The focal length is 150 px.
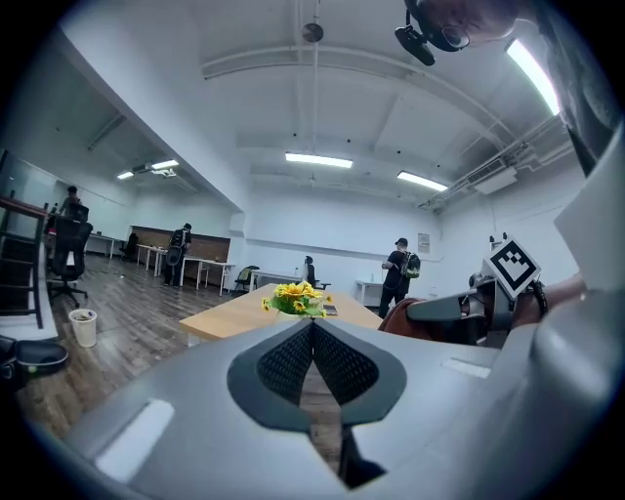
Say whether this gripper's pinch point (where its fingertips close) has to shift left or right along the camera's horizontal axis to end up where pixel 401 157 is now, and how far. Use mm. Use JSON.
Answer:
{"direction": "right", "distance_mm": 1932}

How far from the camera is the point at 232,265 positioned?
3.43 m

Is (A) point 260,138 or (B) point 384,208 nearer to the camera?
(A) point 260,138

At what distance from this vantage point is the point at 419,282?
3.65 meters

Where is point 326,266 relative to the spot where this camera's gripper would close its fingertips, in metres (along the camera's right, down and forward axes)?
(0.345, 0.451, 3.617)

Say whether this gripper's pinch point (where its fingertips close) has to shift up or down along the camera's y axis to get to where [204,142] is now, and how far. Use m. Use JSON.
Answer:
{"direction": "up", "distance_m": 1.692}

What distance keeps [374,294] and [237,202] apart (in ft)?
13.35

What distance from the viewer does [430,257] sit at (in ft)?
12.33

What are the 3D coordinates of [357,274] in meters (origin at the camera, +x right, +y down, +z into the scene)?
(1.173, 0.744, 3.705)

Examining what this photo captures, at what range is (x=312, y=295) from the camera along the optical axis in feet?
1.56

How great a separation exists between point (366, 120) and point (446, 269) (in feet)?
14.22

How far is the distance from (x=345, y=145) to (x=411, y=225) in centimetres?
294.4

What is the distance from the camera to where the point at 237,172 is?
114.43 inches

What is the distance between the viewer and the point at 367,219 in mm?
3832

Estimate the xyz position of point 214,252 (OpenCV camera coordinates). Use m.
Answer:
(-2.747, 0.169, 3.668)

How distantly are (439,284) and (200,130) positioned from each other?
6.49 m

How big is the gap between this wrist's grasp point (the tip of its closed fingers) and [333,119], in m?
3.15

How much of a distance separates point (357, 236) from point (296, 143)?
8.714 ft

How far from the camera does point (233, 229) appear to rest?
11.508 feet

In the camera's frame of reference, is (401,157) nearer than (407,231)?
Yes

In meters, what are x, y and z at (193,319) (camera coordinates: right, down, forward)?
(-0.397, 0.246, 0.383)

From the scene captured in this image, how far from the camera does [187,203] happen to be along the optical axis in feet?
12.38

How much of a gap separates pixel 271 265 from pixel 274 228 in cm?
97.1

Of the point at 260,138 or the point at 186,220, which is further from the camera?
the point at 186,220

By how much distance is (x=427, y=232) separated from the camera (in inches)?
151.55
